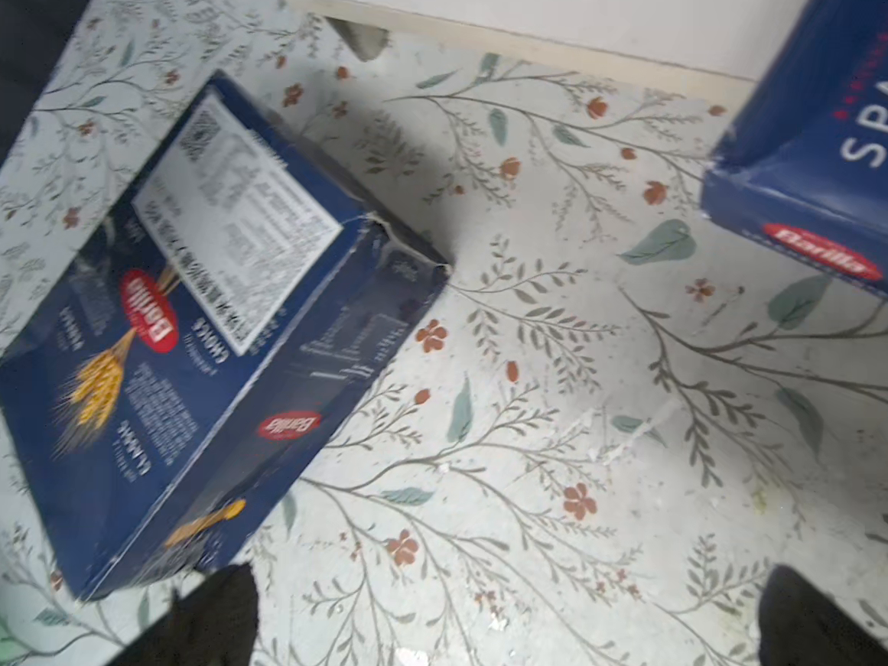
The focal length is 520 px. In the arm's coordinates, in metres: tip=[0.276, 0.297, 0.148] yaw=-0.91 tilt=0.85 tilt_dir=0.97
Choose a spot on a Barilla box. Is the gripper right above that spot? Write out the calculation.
Barilla box: at (220, 324)
Where the gripper would land: (610, 535)
Offset right in the picture ≈ -0.146 m
Offset up in the picture ≈ 0.081 m
Picture right, in the arm's axes = (cos(yaw), sin(yaw)) = (cos(-0.91), sin(-0.91)) = (0.614, -0.790)
Picture up, in the arm's axes = (-sin(yaw), cos(yaw)) = (0.790, 0.614)
Move = offset right × picture right + offset up × picture up = -0.146 × (0.614, -0.790) + 0.081 × (0.790, 0.614) = (-0.026, 0.165) m
New position = tip + move = (0.276, 0.297) + (-0.026, 0.165) = (0.250, 0.462) m
Length of the move = √((-0.026)² + 0.165²) = 0.167 m
Lined up (within 0.02 m)? 0.167 ≥ 0.02, so no
